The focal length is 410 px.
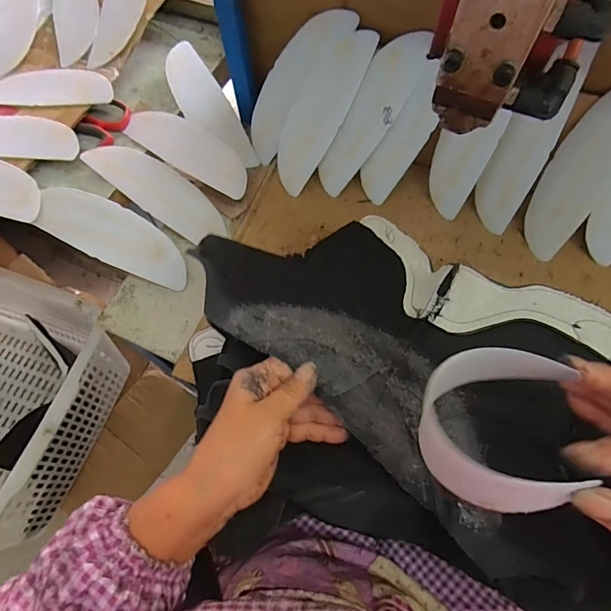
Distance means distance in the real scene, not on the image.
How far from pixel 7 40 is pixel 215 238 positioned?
57.2 cm

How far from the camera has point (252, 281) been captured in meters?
0.385

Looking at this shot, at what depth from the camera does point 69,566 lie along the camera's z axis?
0.247 m

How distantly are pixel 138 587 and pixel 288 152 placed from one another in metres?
0.506

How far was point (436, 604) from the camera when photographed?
419 mm

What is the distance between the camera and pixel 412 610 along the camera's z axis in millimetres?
360

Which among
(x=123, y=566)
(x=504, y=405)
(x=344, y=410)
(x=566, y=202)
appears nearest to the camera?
(x=123, y=566)

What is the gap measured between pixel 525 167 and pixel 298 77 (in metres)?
0.307

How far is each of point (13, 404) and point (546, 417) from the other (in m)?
0.933

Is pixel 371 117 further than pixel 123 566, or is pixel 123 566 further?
pixel 371 117

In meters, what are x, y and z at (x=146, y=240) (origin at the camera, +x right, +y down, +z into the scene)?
(-0.199, -0.081, 0.519)

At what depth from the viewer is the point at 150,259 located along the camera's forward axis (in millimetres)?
518

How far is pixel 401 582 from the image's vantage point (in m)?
0.430

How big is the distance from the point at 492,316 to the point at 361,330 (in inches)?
4.27

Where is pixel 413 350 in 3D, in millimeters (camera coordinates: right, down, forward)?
(91, 38, 349)

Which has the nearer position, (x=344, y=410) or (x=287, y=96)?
(x=344, y=410)

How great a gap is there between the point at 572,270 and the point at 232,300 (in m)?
0.415

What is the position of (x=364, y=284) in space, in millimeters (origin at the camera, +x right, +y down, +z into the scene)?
(56, -20, 396)

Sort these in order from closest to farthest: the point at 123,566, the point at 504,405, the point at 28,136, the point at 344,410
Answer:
the point at 123,566, the point at 344,410, the point at 504,405, the point at 28,136

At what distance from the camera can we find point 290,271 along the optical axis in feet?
1.299

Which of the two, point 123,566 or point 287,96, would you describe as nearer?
point 123,566

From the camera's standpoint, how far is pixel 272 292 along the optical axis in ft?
1.233

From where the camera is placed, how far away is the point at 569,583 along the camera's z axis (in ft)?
1.042
